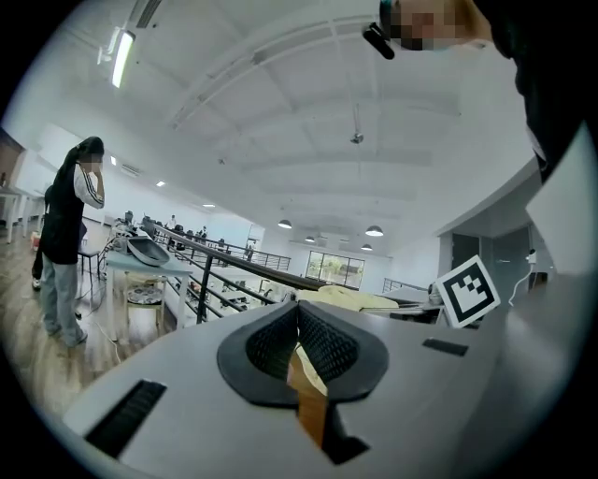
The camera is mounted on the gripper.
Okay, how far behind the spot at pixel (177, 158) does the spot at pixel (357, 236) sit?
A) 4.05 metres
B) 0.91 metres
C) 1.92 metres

A)

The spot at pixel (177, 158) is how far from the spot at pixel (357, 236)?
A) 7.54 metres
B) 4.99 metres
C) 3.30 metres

A)

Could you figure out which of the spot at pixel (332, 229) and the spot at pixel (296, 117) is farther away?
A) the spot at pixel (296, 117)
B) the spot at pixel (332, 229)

B)

